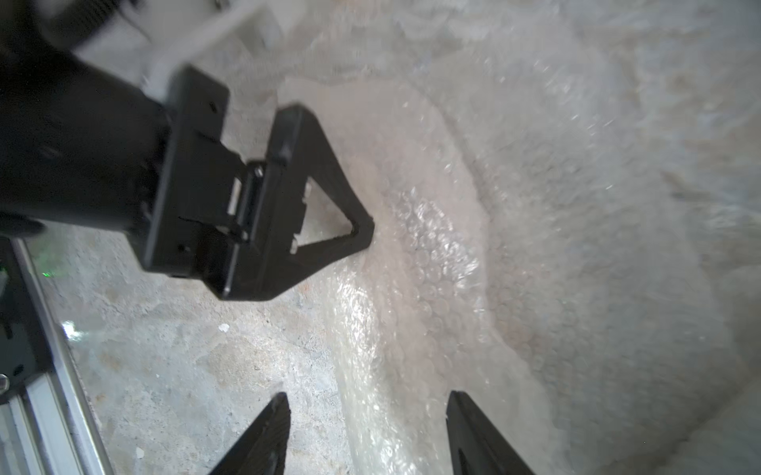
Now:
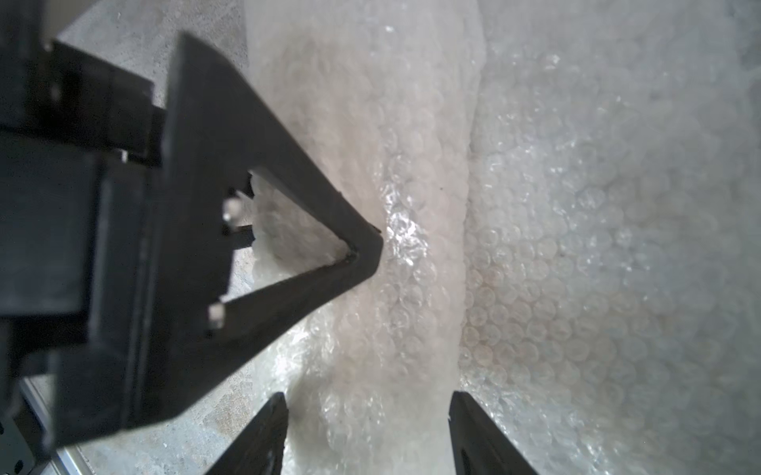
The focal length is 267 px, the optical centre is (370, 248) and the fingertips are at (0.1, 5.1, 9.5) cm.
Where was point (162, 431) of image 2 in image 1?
[158, 364]
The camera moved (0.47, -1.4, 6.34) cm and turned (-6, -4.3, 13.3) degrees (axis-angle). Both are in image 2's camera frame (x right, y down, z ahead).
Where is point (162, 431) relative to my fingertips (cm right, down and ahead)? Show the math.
Same point in image 1: (158, 364)
Lens distortion: small
Corrected for the turn = (158, 364) rotated by (6, 4.3, -13.3) degrees = (223, 366)
Shift in y = 366 - 431 = -65 px
Pixels from centre = 366 - 248 = 118 px
Depth = (focal length * move down - pixels from centre * move ahead) / shift = (267 * (-1.4) - 118 * 6.34) / (-65) = (-373.8 - 748.12) / (-65) = -1121.92 / (-65) = 17.3 cm
Right of the camera ~ -13.5 cm
Down from the camera ~ 11.1 cm
From the fingertips = (right, down, depth) - fingertips = (-13.5, 11.1, 17.3) - (0.1, 5.1, 9.5) = (-13.6, 6.0, 7.8) cm
Between the fingers? no
